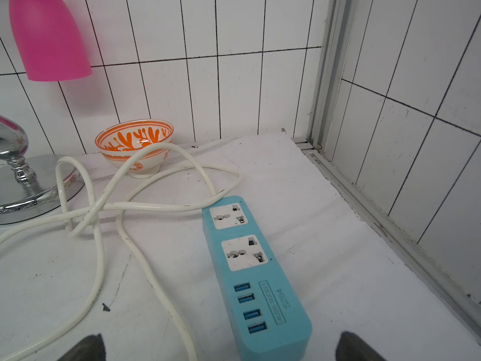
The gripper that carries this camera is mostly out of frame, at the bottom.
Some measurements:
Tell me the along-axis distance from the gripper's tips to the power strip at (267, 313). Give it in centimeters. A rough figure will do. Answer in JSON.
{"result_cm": 6}
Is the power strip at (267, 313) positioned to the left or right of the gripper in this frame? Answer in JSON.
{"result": "right"}
